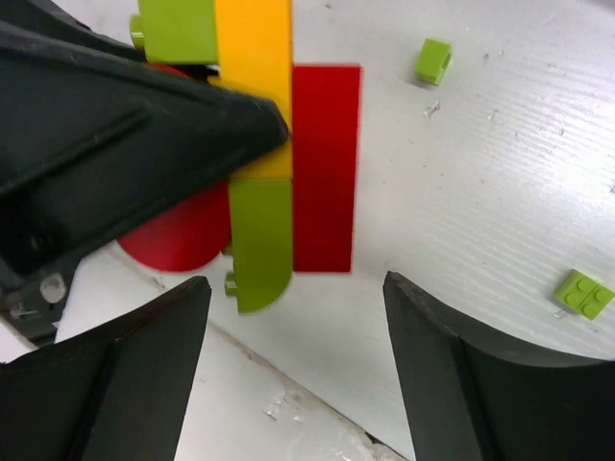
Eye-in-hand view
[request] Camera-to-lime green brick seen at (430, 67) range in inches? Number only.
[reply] 7
